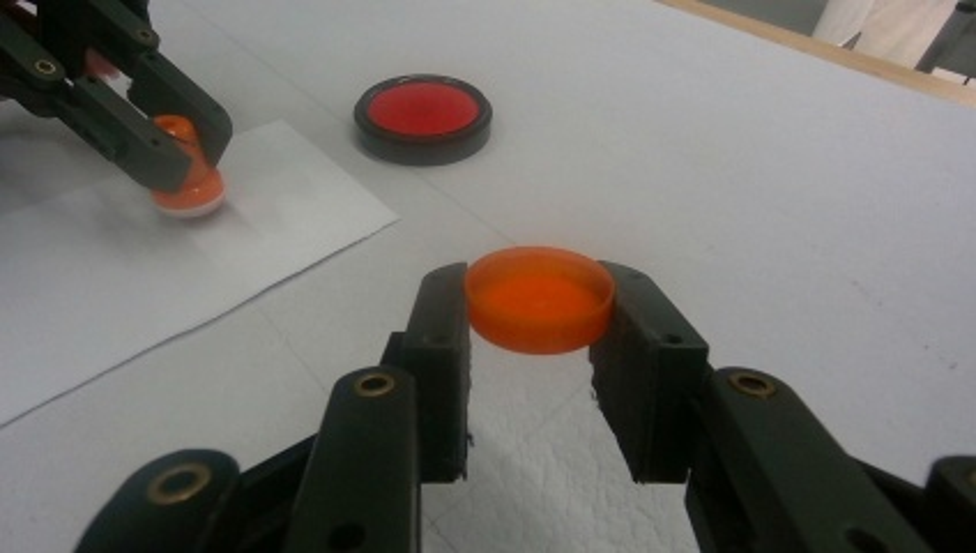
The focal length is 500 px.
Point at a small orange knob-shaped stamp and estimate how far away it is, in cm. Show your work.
Position in the image: (194, 201)
Endpoints: (188, 123), (188, 217)
Size in the image = 217 - 123 = 94 px
Real size ~ 3.5 cm
Depth = focal length * real size / size in the image = 500 * 3.5 / 94 = 18.6 cm
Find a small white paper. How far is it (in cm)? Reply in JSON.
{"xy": [120, 275], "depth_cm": 18.3}
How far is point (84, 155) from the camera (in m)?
0.23
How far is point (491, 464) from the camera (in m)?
0.14
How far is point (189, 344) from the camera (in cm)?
16.4
